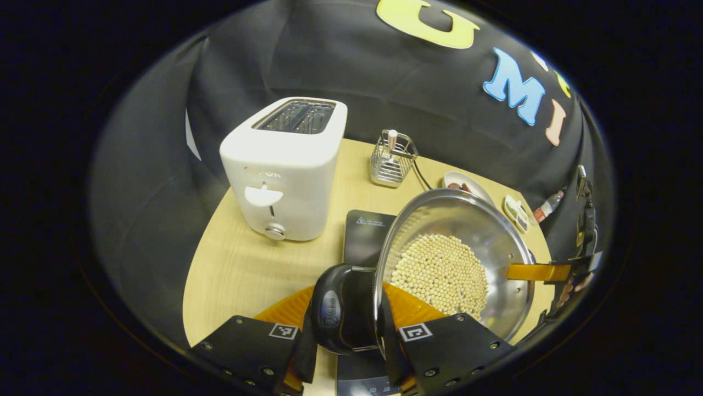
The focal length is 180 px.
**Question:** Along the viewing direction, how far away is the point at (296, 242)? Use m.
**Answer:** The range from the camera to the point at (296, 242) is 0.262 m.

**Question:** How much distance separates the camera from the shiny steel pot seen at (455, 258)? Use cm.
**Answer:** The depth of the shiny steel pot seen at (455, 258) is 21.5 cm.

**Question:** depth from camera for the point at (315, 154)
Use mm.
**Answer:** The point at (315, 154) appears at a camera distance of 151 mm.

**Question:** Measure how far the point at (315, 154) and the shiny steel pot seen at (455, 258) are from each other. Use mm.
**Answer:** Going straight from the point at (315, 154) to the shiny steel pot seen at (455, 258) covers 245 mm.

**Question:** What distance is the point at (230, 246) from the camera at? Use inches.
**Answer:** The range from the camera to the point at (230, 246) is 8.9 in.

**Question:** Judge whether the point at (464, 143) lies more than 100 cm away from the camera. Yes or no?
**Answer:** no

